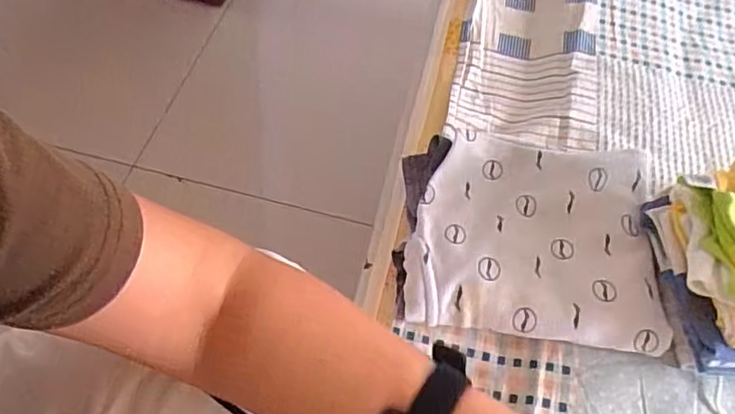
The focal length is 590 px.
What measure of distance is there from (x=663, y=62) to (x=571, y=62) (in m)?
0.099

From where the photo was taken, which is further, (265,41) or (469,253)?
(265,41)

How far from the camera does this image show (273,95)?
1.606 m

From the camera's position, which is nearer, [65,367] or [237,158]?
[65,367]

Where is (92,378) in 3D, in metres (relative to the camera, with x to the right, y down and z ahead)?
(-0.182, 0.113, 0.387)

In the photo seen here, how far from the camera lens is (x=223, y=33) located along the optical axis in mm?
1523

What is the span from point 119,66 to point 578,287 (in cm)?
132.6

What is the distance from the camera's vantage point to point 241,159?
1.615m

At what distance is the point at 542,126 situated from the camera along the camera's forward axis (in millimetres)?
573

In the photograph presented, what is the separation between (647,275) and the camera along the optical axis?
45.6 centimetres

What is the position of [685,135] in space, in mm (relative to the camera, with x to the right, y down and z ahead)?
(311, -70, 574)

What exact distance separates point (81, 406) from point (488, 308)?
288 millimetres

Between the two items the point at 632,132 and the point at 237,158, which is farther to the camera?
the point at 237,158

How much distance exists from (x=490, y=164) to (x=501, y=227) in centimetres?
6.4

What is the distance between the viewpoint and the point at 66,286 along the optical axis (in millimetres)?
256

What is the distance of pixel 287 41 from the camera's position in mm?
1588

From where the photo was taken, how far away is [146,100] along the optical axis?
4.891ft

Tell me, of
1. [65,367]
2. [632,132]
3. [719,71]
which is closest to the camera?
[65,367]

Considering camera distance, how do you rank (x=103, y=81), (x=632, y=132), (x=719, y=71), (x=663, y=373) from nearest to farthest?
(x=663, y=373) → (x=632, y=132) → (x=719, y=71) → (x=103, y=81)

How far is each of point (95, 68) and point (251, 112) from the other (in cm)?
39.3

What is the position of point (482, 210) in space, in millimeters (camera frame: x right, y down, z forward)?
(95, 3, 485)

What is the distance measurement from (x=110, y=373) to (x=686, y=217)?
426 millimetres

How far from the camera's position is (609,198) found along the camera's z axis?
19.31 inches
